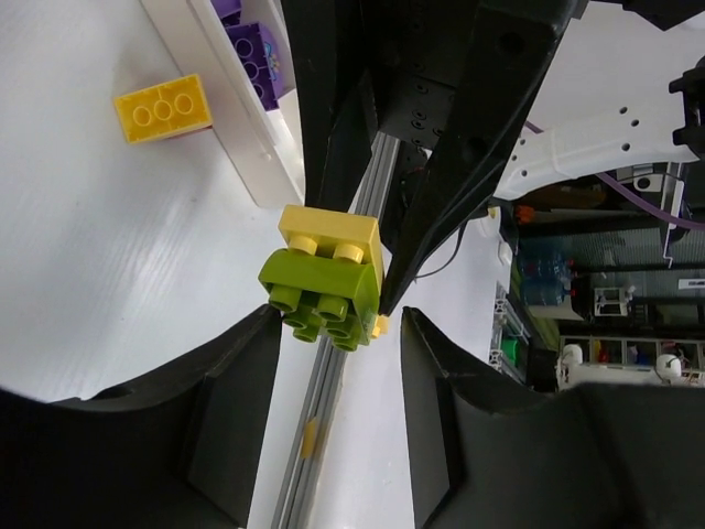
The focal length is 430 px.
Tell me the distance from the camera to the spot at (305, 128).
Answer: Maybe 15.5 cm.
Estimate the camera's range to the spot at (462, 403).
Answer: About 6.9 cm.
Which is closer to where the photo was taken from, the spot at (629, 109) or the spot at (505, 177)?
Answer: It looks like the spot at (629, 109) is nearer.
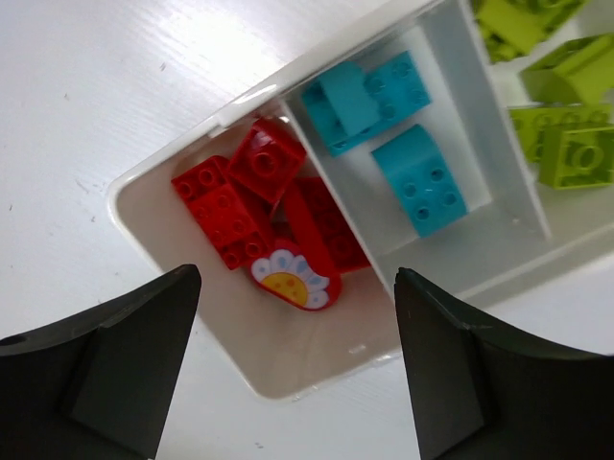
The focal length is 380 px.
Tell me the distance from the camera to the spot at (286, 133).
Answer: Maybe 19.9 cm.
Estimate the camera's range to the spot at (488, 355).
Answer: About 6.9 cm.
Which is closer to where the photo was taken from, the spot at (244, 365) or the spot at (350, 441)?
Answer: It looks like the spot at (244, 365) is nearer.
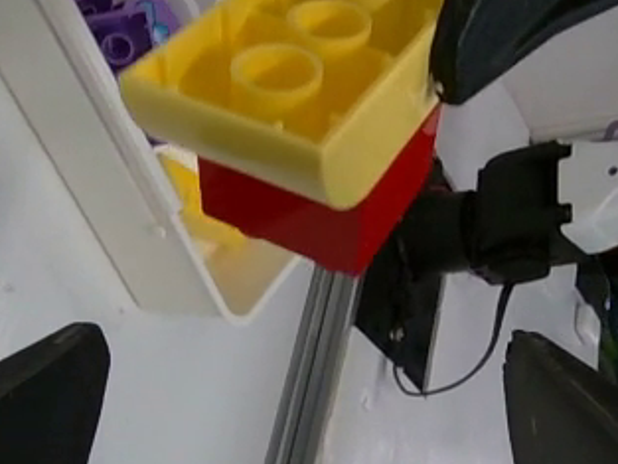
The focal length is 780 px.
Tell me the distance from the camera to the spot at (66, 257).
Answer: Maybe 35.9 cm.
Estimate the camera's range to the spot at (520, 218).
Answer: About 52.9 cm.
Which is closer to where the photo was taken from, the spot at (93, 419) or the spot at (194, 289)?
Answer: It looks like the spot at (93, 419) is nearer.
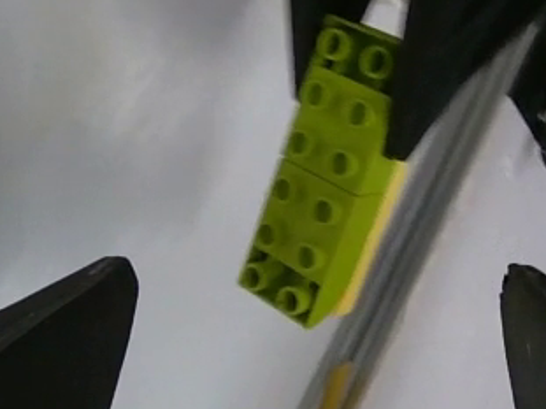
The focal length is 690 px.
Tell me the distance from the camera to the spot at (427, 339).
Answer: Maybe 48.1 cm.
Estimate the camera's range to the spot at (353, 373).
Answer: About 44.1 cm.
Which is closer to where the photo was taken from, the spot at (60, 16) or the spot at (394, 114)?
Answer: It looks like the spot at (394, 114) is nearer.
